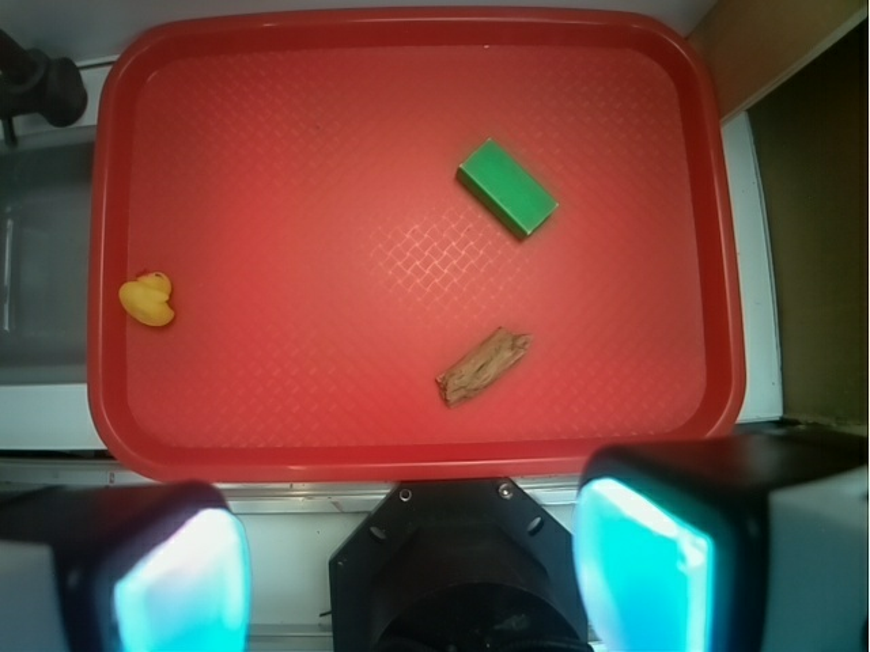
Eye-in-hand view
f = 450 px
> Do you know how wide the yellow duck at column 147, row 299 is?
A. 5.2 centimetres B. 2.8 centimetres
B. 2.8 centimetres
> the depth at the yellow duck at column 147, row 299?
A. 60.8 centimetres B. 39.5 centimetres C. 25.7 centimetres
C. 25.7 centimetres
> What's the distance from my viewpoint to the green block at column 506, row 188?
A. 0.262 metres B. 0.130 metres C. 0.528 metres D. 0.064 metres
A. 0.262 metres
